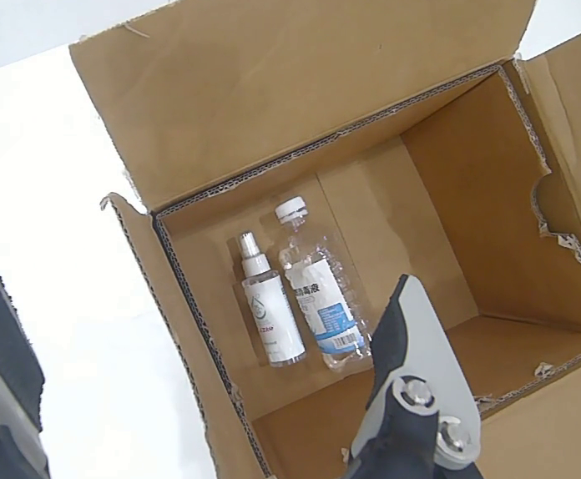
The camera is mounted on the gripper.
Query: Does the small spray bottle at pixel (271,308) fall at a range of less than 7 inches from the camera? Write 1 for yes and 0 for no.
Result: 0
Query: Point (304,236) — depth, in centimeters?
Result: 45.5 centimeters
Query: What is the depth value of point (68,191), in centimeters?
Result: 39.7 centimeters
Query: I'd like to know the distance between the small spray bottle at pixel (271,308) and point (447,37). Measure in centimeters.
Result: 26.0 centimeters
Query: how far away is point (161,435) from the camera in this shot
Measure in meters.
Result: 0.404 meters
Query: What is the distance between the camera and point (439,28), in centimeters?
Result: 28.4 centimeters
